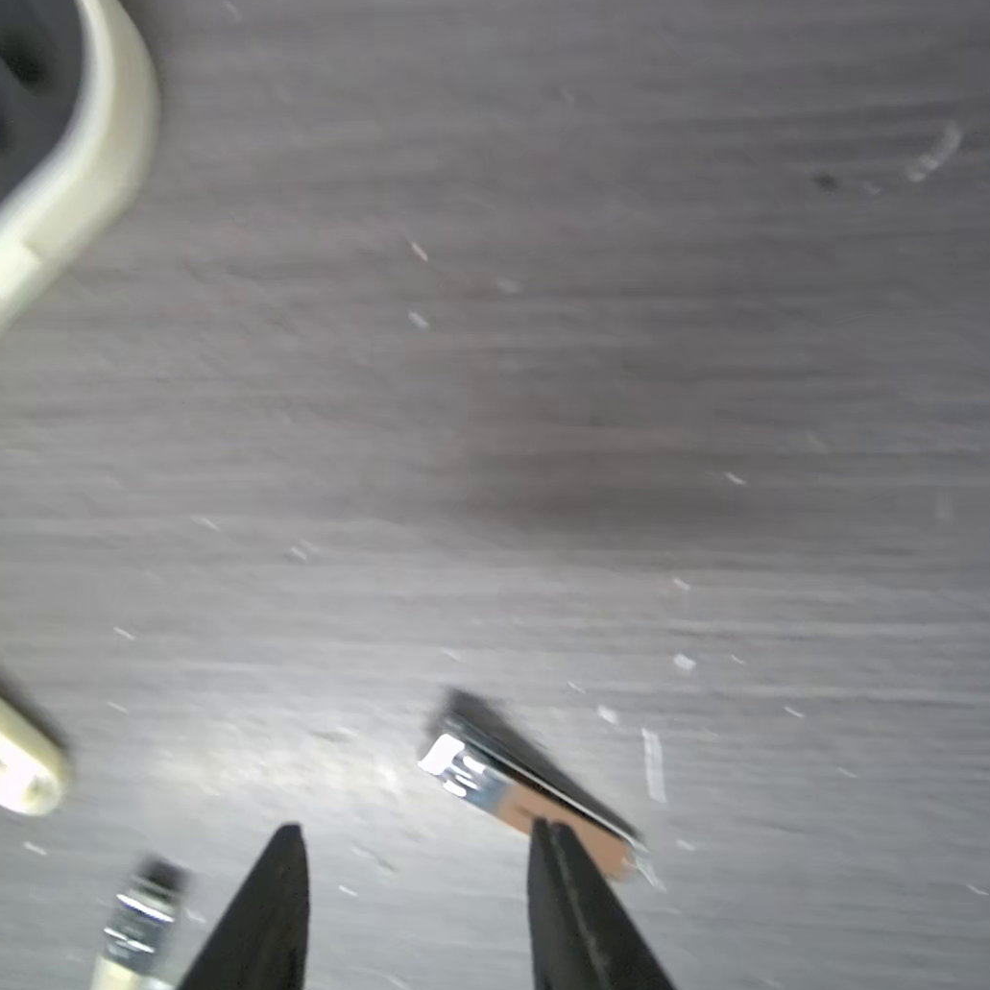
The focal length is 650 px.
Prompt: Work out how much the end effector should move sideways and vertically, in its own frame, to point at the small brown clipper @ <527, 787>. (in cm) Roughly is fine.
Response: right: 2, down: 5

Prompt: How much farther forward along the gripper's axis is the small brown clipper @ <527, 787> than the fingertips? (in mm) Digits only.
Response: 50

